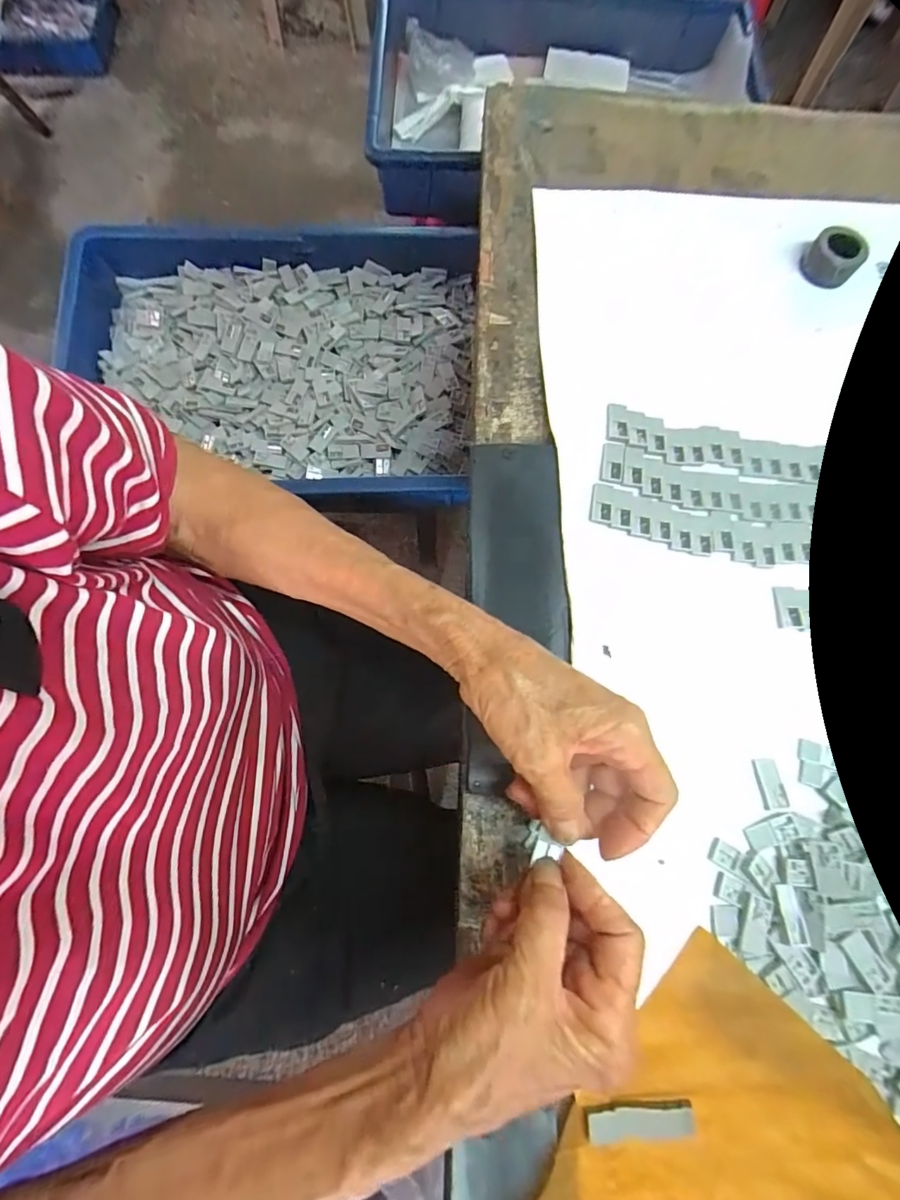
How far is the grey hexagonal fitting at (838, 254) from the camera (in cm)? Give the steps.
Edges: (807, 282), (858, 232)
Actual size ≈ 5.3 cm
Apparent size = √((858 − 807)² + (282 − 232)²) = 71 px
Focal length ≈ 490 px
Depth = focal length × actual size / apparent size = 490 × 5.3 / 71 = 36.6 cm
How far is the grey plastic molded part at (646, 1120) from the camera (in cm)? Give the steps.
Edges: (585, 1126), (695, 1118)
Actual size ≈ 5.4 cm
Apparent size = √((695 − 585)² + (1126 − 1118)²) = 110 px
Depth = focal length × actual size / apparent size = 490 × 5.4 / 110 = 24.1 cm
